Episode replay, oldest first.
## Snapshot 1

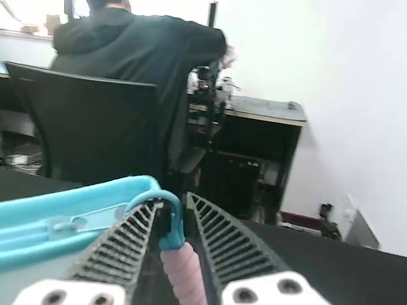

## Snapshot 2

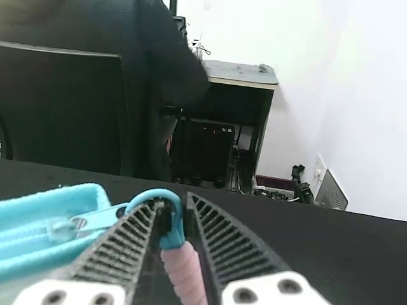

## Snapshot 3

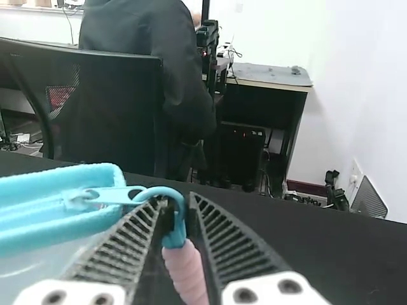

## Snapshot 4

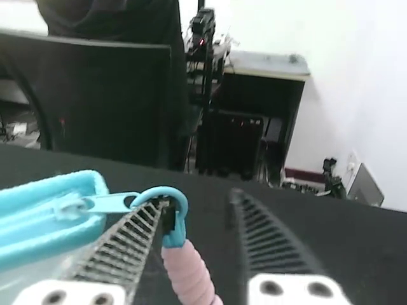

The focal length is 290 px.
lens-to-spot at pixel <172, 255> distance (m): 0.13
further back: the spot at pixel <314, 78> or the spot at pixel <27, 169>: spot at pixel <314, 78>
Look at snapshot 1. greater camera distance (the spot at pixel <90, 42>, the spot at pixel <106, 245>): spot at pixel <90, 42>
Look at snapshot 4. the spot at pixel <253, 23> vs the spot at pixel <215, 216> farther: spot at pixel <253, 23>
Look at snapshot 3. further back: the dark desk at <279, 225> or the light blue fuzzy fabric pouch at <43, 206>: dark desk
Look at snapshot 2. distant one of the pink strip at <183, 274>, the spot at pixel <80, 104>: spot at pixel <80, 104>
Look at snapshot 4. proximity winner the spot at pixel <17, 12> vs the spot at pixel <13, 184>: spot at pixel <13, 184>
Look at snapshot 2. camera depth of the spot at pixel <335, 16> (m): 1.36
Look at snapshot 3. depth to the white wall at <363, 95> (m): 1.30
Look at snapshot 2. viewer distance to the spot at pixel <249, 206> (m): 0.41
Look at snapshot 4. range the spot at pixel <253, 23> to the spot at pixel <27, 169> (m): 1.41
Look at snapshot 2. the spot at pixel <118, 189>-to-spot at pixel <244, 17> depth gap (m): 1.12
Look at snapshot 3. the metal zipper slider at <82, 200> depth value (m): 0.13
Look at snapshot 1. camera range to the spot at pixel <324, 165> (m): 1.57
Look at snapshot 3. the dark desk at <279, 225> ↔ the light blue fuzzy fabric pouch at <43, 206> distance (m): 0.31
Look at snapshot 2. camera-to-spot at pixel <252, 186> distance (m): 1.58
